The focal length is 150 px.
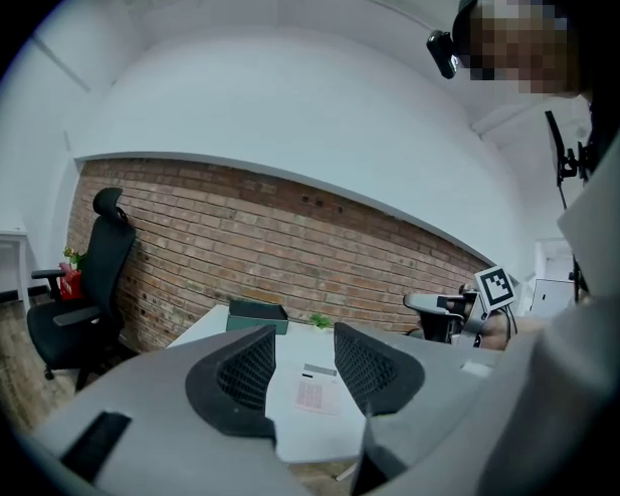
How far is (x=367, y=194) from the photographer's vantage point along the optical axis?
26.47 inches

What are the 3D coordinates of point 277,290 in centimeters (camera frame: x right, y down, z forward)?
(-16.4, 22.0, 75.3)

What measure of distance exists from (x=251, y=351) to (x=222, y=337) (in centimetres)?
2.0

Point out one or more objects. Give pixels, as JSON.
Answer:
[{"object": "calculator", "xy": [314, 391]}]

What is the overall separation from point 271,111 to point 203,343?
0.934m

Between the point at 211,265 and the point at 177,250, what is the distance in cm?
23.3

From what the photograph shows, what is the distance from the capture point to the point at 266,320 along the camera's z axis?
22.27 inches

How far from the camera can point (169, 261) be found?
669 mm

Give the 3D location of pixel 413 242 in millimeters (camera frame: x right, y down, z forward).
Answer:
(666, -34, 873)

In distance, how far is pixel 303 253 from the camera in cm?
77.5

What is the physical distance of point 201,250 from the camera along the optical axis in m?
0.700

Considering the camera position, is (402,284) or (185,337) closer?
(185,337)

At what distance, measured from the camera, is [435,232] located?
0.806m

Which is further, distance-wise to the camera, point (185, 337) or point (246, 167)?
point (246, 167)

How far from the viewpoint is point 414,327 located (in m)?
0.875

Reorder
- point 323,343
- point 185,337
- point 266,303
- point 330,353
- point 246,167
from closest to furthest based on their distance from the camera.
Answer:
point 185,337 < point 330,353 < point 323,343 < point 246,167 < point 266,303

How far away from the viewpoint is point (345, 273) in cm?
80.6

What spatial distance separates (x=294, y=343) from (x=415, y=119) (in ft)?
4.847
